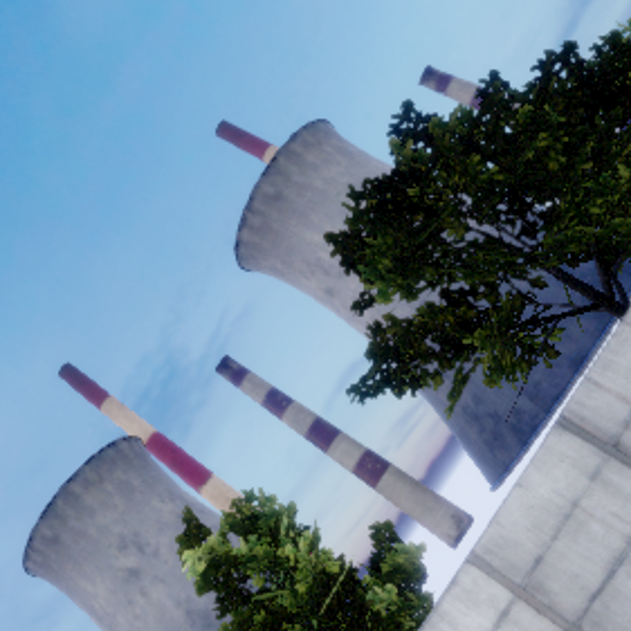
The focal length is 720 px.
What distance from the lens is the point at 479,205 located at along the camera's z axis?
17064mm

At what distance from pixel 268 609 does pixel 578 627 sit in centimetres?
649

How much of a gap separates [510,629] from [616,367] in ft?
16.2

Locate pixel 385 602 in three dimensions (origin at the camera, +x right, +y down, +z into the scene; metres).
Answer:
(1.29, 6.15, 16.59)

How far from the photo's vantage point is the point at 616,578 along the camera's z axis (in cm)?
1350

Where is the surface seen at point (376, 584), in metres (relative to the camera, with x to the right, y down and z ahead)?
(1.11, 5.79, 16.60)

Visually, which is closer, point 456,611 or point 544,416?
point 456,611

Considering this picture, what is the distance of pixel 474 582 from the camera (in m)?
13.8

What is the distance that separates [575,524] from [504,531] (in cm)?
115

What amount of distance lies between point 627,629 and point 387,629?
16.1ft

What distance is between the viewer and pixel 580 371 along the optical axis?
78703 millimetres

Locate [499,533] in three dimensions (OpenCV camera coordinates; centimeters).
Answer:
(305, 378, 1390)

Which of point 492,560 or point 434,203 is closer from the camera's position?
point 492,560

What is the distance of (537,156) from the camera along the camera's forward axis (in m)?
16.4

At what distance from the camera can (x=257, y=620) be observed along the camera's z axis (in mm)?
16944

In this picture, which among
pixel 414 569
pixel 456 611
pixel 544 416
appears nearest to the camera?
pixel 456 611

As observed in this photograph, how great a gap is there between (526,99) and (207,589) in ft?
47.8

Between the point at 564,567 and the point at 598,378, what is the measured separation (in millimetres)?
3314

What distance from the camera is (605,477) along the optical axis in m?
13.8

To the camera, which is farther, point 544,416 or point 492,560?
point 544,416

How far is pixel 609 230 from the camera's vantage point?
15802mm

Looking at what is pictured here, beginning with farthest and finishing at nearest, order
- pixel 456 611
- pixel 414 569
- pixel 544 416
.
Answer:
pixel 544 416 → pixel 414 569 → pixel 456 611

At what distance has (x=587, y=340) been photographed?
79.5 metres
